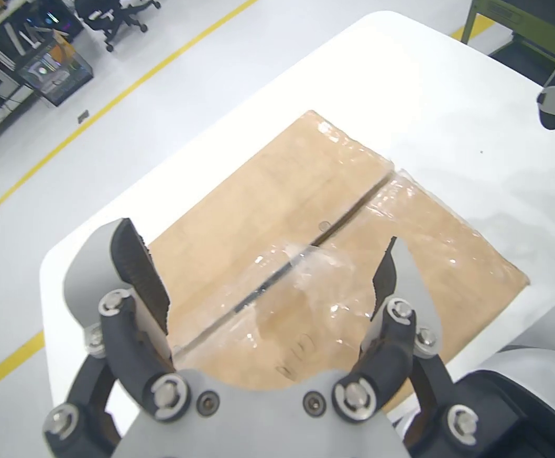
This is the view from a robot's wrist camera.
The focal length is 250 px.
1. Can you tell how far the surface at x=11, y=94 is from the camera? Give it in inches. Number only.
80.8
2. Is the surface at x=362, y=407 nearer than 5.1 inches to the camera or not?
yes
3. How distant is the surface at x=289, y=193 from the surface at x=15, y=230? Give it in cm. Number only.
228.7
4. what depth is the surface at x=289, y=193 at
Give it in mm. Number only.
240
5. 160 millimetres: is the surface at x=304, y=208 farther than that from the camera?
yes
